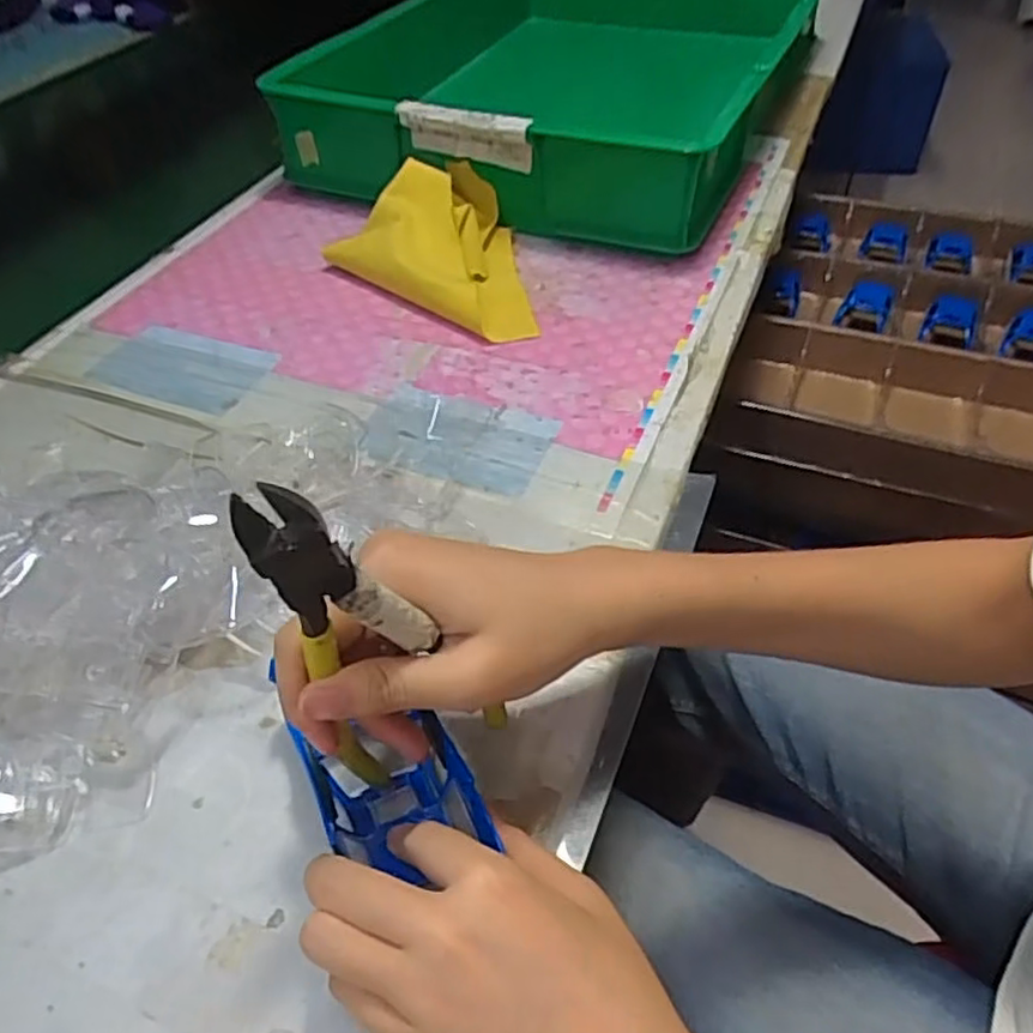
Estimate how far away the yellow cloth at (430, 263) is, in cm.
54.3
